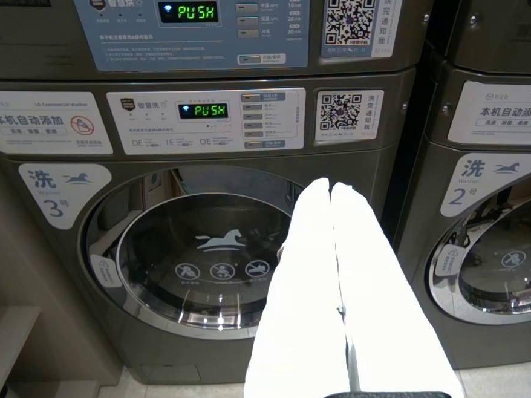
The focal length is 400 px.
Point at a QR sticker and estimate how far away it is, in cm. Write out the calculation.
Position in the image: (348, 34)
Endpoints: (326, 22), (372, 22)
Size in the image = 372 - 326 = 46 px
True size ≈ 6.1 cm
Distance = focal length · true size / size in the image = 400 · 6.1 / 46 = 53.0 cm
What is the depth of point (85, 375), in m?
1.17
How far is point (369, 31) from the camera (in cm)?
52.7
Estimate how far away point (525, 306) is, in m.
1.04
